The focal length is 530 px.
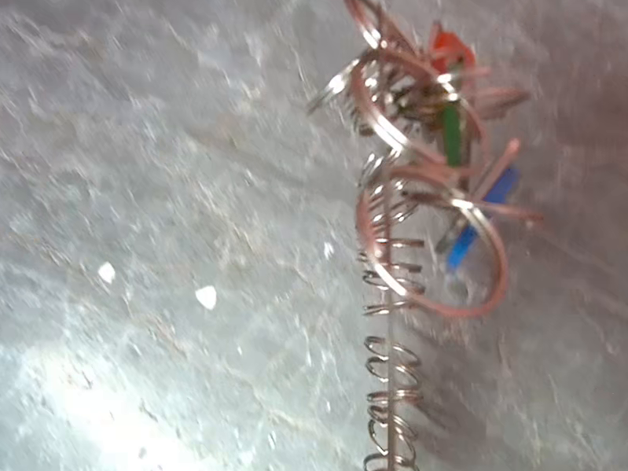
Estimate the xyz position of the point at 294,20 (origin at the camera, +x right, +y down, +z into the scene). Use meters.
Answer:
(-0.008, -0.096, 0.265)

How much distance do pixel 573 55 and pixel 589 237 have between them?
8.1cm

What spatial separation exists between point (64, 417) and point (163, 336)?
2.27 inches

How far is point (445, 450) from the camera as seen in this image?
0.746 feet

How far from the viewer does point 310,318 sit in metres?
0.245

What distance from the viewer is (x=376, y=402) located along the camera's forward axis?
0.236 metres

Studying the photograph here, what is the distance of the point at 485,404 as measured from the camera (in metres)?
0.227

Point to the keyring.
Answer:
[391, 399]

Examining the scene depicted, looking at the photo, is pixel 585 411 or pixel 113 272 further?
pixel 113 272

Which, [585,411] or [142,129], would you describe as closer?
[585,411]

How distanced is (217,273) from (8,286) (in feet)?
0.329

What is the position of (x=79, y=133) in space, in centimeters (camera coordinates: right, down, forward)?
(-11.0, -4.5, 27.5)

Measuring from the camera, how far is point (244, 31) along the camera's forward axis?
26.8cm

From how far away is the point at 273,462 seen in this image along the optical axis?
0.240 m

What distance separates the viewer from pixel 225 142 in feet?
0.862

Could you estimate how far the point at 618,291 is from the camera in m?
0.223

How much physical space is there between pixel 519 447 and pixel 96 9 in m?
0.280
